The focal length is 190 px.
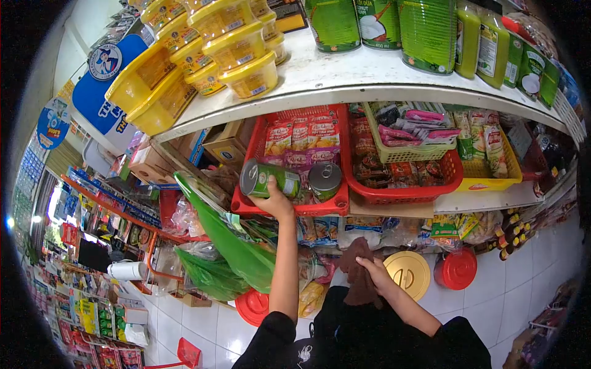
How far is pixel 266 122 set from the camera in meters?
0.706

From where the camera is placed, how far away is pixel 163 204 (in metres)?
0.836

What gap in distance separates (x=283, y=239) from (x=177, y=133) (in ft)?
0.955

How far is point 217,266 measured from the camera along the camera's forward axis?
0.669 m

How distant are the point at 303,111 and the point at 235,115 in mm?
535

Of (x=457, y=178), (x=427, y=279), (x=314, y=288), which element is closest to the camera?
(x=457, y=178)

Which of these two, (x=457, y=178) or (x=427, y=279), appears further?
(x=427, y=279)

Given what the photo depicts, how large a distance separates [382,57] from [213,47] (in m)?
0.209

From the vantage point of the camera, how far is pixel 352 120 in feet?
1.818

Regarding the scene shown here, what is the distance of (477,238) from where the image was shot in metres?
0.586

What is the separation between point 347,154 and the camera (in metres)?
0.450

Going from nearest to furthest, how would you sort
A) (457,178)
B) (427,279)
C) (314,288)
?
(457,178)
(427,279)
(314,288)

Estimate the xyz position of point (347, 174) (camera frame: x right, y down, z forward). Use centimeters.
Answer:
(10.1, -2.3, 41.6)

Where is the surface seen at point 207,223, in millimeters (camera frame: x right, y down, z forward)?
(-259, 105, 470)

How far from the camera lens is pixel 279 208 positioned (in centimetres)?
37.9

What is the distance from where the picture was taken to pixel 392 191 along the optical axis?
405 millimetres

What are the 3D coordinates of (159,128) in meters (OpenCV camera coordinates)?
(-0.233, -0.092, 0.235)

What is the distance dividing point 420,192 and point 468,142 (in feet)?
0.928

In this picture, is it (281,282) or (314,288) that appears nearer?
(281,282)

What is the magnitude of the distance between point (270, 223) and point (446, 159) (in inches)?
19.87

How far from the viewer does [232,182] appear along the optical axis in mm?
515

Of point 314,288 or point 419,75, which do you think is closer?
point 419,75

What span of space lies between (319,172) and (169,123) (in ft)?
1.061
